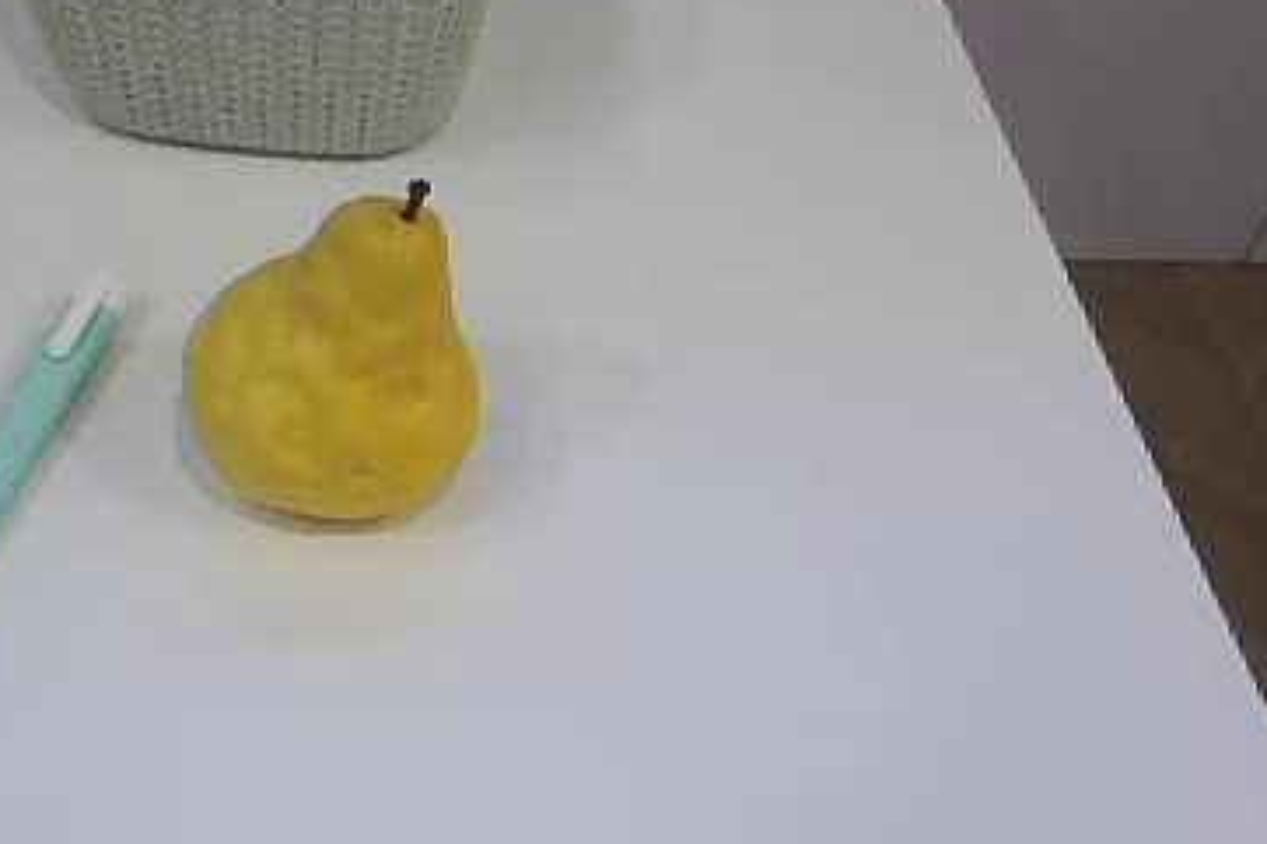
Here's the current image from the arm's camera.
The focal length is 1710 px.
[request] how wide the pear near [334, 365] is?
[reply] 70 millimeters.
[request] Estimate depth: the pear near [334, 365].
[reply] 406 millimeters.
